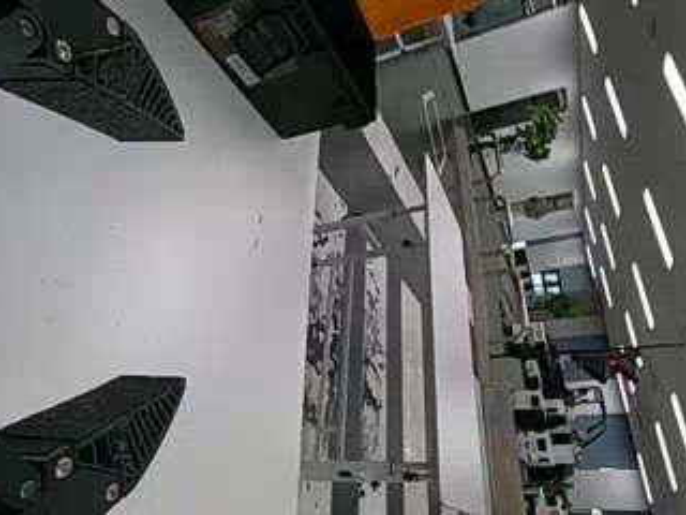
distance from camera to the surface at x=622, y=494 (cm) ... 1028
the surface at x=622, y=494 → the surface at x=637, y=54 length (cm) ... 935
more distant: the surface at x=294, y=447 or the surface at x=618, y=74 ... surface at x=618, y=74
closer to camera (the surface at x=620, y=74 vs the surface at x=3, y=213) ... surface at x=3, y=213
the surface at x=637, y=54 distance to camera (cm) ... 604
